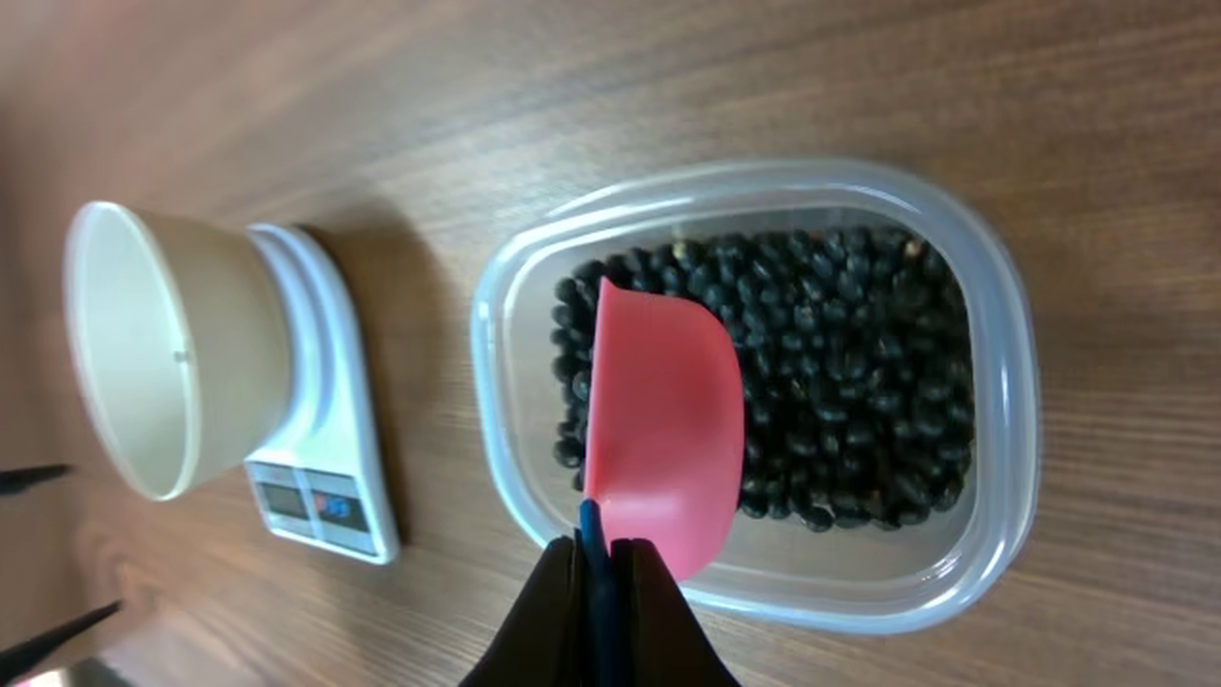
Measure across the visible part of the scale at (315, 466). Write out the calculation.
Physical size ≈ 21.6 cm
Edges: (269, 226), (331, 550)
Apparent size = √((331 − 269)² + (550 − 226)²) = 330 px
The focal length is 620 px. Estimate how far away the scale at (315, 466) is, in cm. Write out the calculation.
Distance = focal length × physical size ÷ apparent size = 620 × 21.6 ÷ 330 = 40.6 cm
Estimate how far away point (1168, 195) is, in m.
0.16
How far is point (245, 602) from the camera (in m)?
0.56
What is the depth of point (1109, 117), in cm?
16.5
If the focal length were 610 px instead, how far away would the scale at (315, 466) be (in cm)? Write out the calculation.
Distance = focal length × physical size ÷ apparent size = 610 × 21.6 ÷ 330 = 39.9 cm
